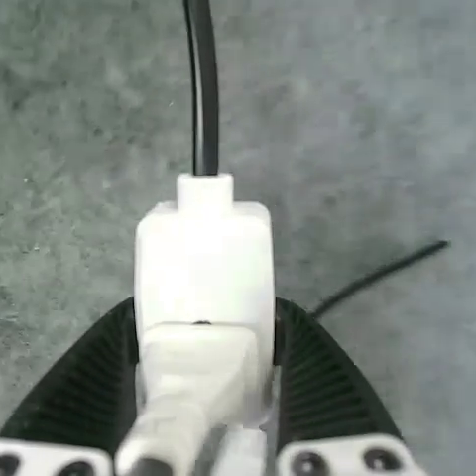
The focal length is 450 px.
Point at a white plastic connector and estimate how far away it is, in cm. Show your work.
Pixel: (203, 253)
Edge pixels: (135, 297), (274, 297)
Span in the image = 274 - 135 = 139 px
True span ≈ 3.4 cm
Depth = focal length * true span / span in the image = 450 * 3.4 / 139 = 11.0 cm
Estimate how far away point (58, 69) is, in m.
0.156
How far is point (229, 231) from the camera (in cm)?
10.7
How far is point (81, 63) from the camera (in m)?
0.157
